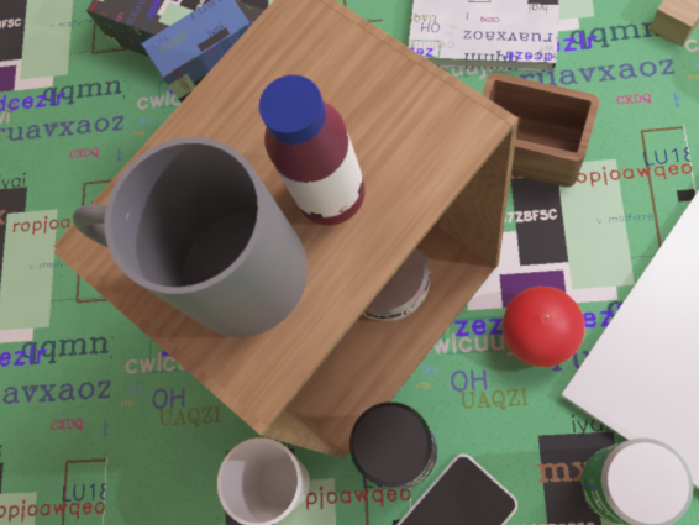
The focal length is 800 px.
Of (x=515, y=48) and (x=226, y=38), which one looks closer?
(x=226, y=38)

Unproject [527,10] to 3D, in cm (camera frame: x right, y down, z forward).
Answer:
(18.7, -26.4, 83.2)

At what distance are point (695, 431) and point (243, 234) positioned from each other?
471 mm

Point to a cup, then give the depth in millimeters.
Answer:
[261,482], 751 millimeters

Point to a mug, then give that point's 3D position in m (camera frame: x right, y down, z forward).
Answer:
(199, 234), at (-0.090, -0.017, 0.479)

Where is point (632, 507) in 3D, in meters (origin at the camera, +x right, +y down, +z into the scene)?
(0.210, 0.181, 0.590)

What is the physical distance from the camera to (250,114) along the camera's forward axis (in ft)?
1.649

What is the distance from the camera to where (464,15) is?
0.840 metres

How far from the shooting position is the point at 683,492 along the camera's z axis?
0.588m

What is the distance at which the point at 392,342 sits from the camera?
0.768 metres

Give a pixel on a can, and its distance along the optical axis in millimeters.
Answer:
(393, 446), 627 millimeters

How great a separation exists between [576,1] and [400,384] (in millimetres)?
450

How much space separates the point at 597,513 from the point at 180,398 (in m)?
0.403

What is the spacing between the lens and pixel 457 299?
2.529 feet

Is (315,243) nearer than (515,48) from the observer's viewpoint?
Yes

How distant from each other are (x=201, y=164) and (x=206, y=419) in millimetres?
427

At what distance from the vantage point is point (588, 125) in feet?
2.414

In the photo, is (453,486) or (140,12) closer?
(453,486)

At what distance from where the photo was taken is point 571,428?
729 millimetres

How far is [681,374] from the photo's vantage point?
725 mm
